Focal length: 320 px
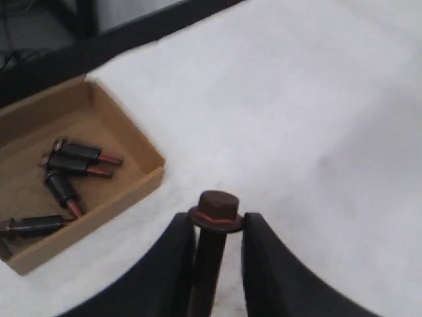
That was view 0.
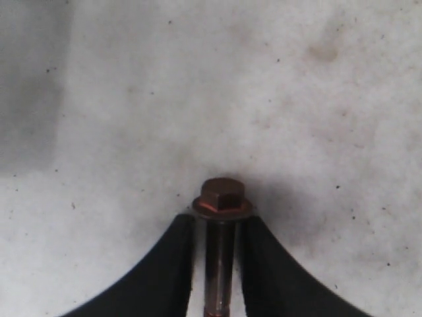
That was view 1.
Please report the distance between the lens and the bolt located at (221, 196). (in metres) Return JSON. {"estimate_m": 0.107}
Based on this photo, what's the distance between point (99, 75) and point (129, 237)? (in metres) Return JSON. {"estimate_m": 0.062}
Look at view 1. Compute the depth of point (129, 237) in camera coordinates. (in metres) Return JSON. {"estimate_m": 0.127}
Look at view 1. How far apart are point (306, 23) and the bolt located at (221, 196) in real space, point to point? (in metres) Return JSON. {"estimate_m": 0.064}
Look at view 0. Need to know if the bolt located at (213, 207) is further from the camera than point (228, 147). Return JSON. {"estimate": false}
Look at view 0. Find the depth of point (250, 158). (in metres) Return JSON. {"estimate_m": 0.398}
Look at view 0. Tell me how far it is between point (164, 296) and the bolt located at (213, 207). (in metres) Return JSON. {"estimate_m": 0.042}
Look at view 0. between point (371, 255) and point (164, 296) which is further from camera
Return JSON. {"estimate": "point (371, 255)"}
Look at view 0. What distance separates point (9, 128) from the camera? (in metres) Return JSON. {"estimate_m": 0.352}
